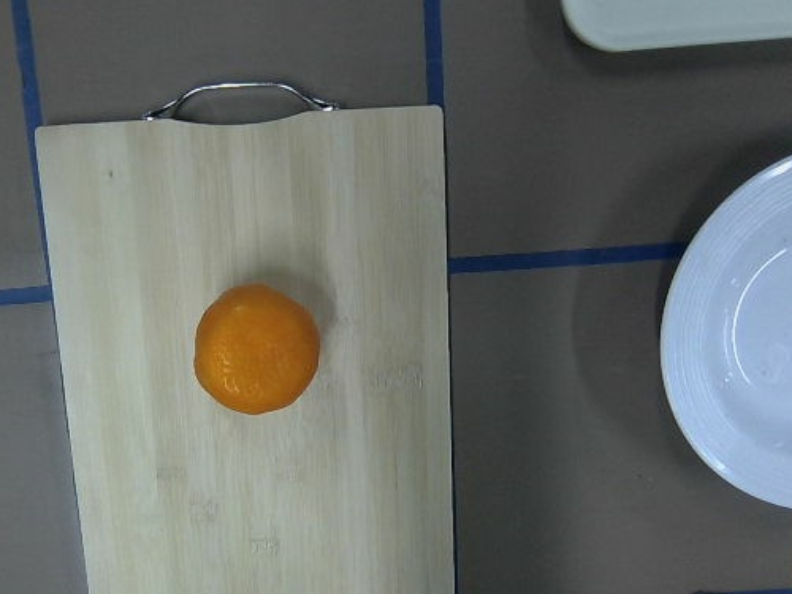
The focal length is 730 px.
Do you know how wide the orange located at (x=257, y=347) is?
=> about 6.9 cm
